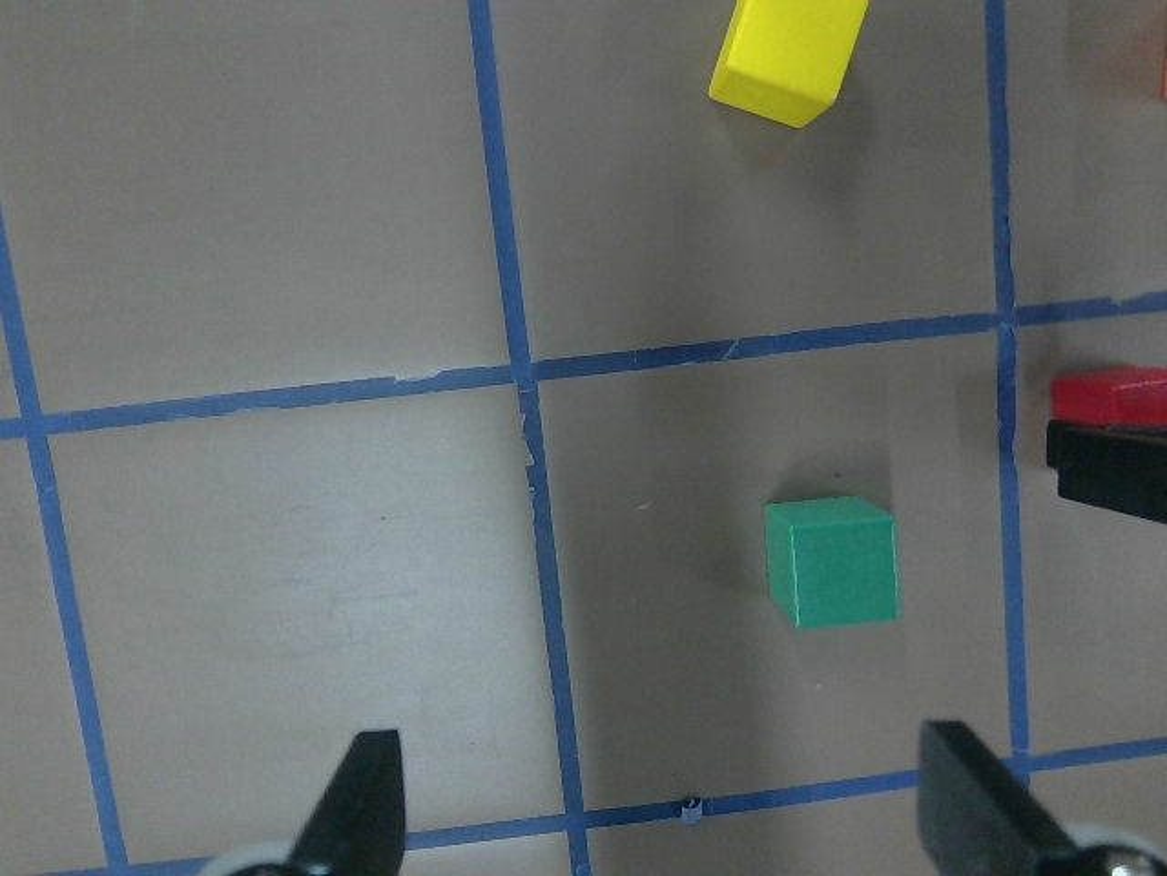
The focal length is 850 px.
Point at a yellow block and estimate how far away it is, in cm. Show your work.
Pixel: (788, 55)
Opposite edges: (728, 30), (847, 70)
Apparent size = sqrt((847 - 728)^2 + (70 - 30)^2) = 126 px
Actual size: about 5.3 cm
Distance = focal length * actual size / apparent size = 850 * 5.3 / 126 = 35.8 cm
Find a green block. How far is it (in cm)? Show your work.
Pixel: (830, 561)
Opposite edges: (766, 566), (897, 558)
Apparent size = sqrt((897 - 766)^2 + (566 - 558)^2) = 131 px
Actual size: about 6.3 cm
Distance = focal length * actual size / apparent size = 850 * 6.3 / 131 = 40.9 cm
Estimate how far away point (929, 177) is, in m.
0.410
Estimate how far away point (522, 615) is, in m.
0.431
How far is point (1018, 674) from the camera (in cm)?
44.6
